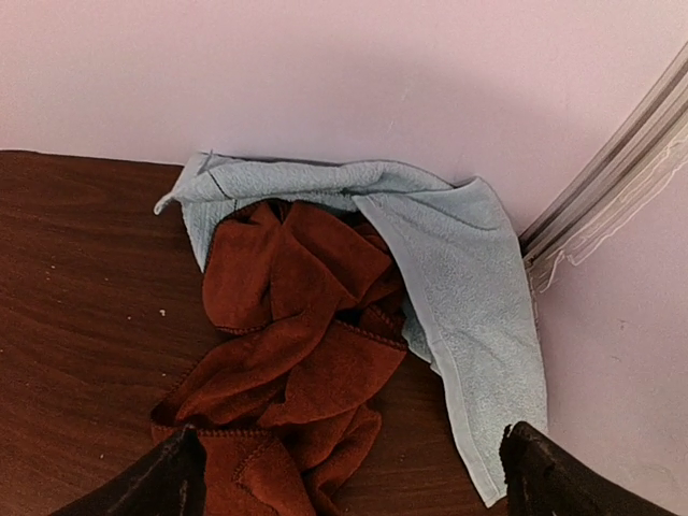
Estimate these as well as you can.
> Give me the depth of the spot at pixel <404, 499>.
A. 57.8 cm
B. 89.2 cm
C. 37.4 cm
D. 24.2 cm
D. 24.2 cm
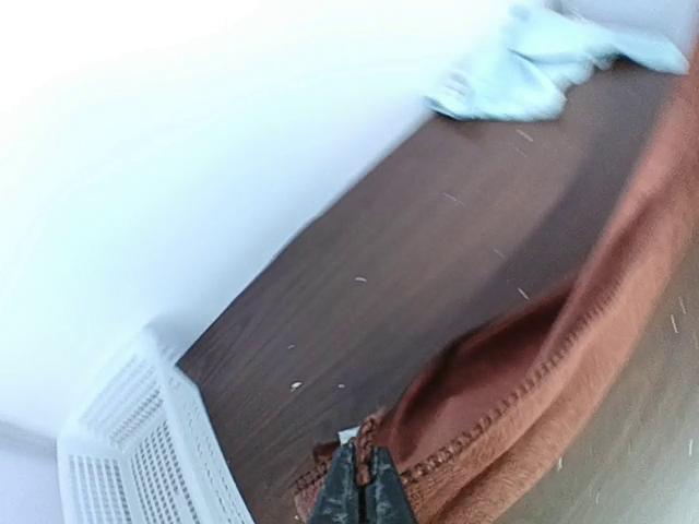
> Give me the depth of the spot at pixel <214, 330>.
A. 199.6 cm
B. 97.9 cm
C. 48.0 cm
C. 48.0 cm
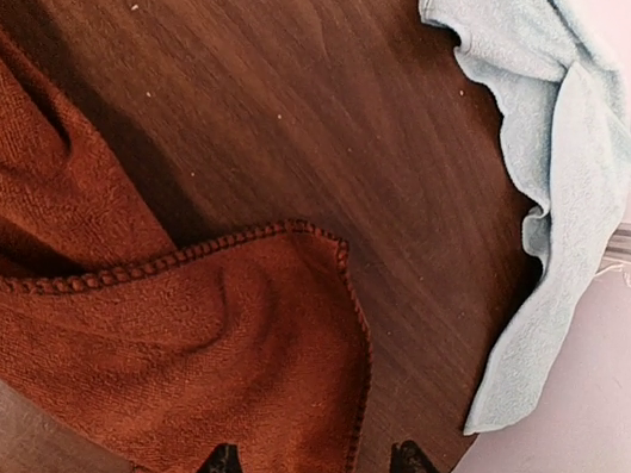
> Give me the depth of the spot at pixel <230, 89>.
A. 73.3 cm
B. 15.7 cm
C. 33.9 cm
B. 15.7 cm
